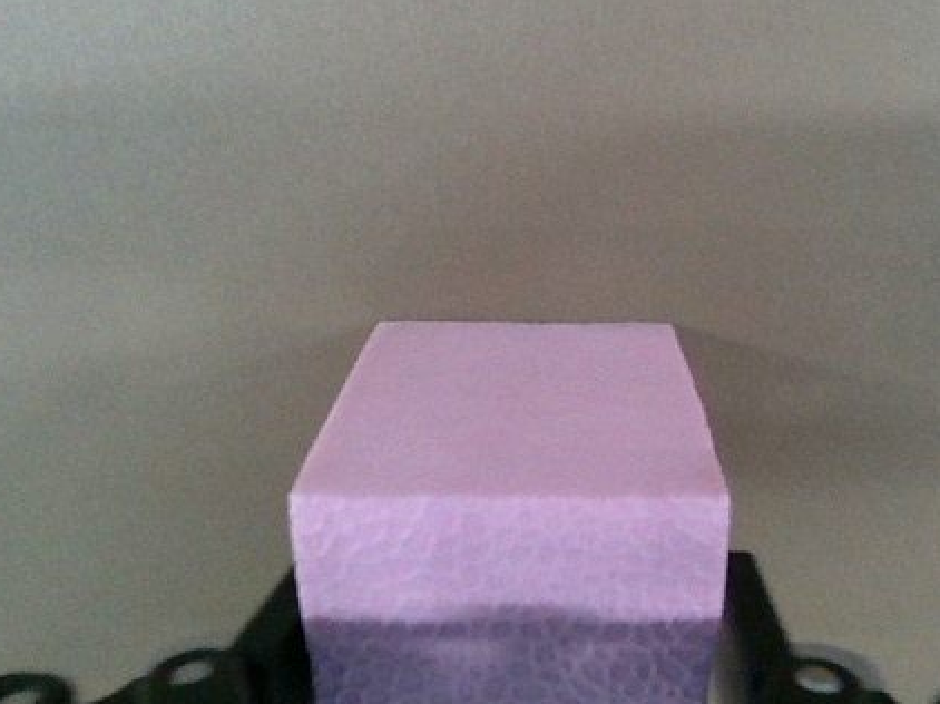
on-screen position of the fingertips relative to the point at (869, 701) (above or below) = Above.
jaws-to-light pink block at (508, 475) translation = Left 0 mm / up 39 mm / back 40 mm.
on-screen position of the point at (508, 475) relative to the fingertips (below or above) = Above.
